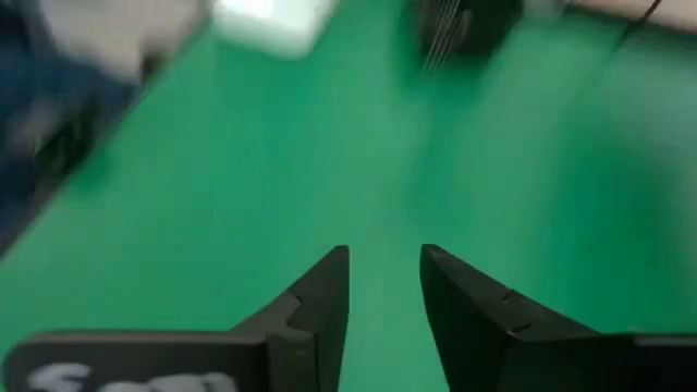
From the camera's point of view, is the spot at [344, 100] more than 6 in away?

yes

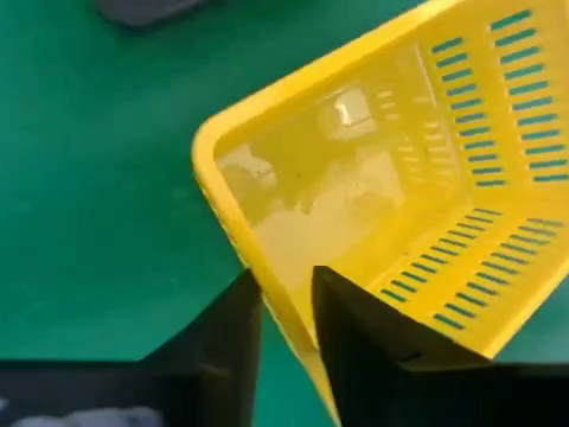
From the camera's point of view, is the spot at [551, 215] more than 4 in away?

yes

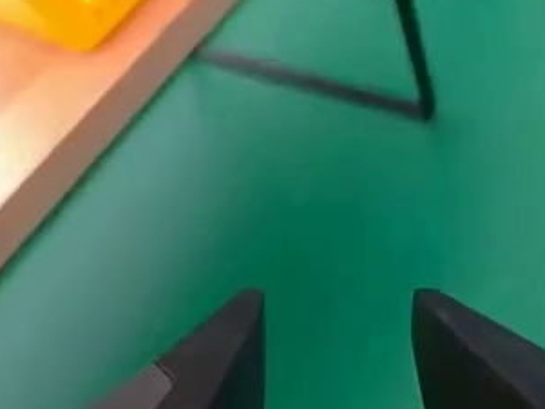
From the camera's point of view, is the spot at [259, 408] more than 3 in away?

yes

